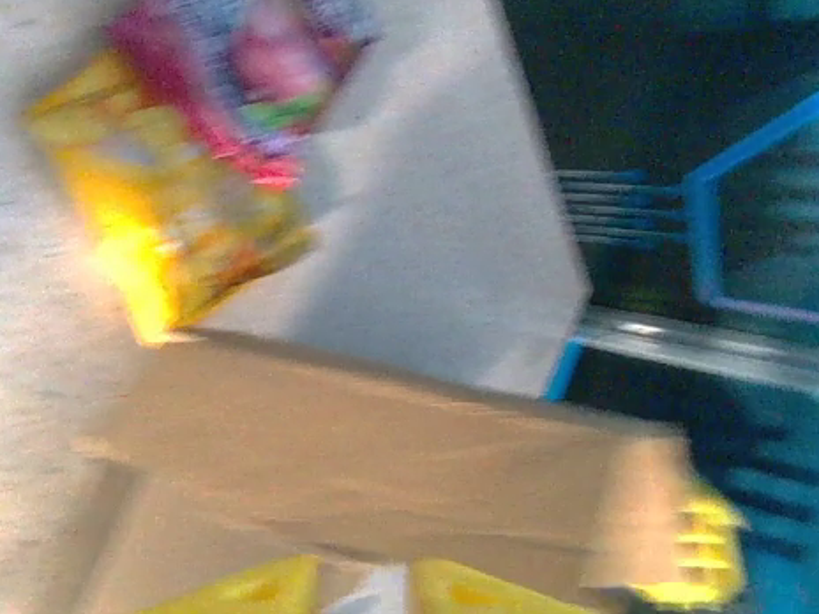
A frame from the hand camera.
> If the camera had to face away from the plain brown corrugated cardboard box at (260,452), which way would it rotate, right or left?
right
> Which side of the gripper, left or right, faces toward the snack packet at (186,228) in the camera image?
left
